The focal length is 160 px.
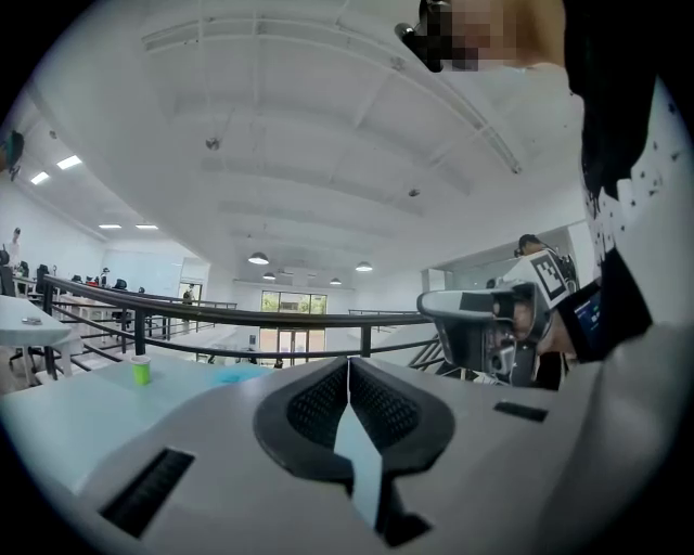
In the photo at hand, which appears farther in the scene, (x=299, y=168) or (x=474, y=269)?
(x=474, y=269)

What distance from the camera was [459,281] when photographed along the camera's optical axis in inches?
230.28

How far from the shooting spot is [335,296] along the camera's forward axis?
7.701 metres

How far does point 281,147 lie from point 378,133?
1842 mm

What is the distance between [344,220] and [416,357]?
452.0cm

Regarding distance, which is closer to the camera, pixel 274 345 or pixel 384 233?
pixel 384 233

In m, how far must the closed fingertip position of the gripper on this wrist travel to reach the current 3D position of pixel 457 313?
0.123

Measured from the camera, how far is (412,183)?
3536mm

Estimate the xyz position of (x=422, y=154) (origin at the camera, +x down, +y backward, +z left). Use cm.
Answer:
(-248.8, -260.9, -145.2)

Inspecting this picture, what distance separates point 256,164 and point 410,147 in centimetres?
317.8

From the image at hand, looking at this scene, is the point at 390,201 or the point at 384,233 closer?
the point at 390,201

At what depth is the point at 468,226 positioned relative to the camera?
3610 mm

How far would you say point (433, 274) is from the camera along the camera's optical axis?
600.2 cm

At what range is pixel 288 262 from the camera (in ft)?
24.127

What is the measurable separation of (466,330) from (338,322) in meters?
0.908

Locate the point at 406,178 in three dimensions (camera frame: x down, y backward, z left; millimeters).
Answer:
(-2392, -3363, -1343)

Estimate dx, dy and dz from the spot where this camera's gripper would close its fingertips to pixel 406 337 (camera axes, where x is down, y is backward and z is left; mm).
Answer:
(1192, -3246, -1240)

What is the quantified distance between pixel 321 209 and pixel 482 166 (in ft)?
13.998

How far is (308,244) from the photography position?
623.4cm

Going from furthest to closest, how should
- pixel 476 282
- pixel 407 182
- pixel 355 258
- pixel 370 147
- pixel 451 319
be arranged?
1. pixel 355 258
2. pixel 476 282
3. pixel 407 182
4. pixel 370 147
5. pixel 451 319

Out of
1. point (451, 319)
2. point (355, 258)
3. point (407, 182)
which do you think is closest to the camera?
point (451, 319)

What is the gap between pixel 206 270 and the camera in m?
4.494

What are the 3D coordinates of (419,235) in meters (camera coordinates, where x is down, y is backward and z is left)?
(-1.529, -5.253, -2.406)

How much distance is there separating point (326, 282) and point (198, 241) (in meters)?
5.358

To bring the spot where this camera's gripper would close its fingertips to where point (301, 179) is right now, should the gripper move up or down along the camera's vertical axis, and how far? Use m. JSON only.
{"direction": "up", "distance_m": 2.385}

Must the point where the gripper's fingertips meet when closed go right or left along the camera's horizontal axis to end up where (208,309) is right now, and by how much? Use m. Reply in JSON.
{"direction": "left", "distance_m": 0.801}

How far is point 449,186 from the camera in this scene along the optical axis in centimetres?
340.1
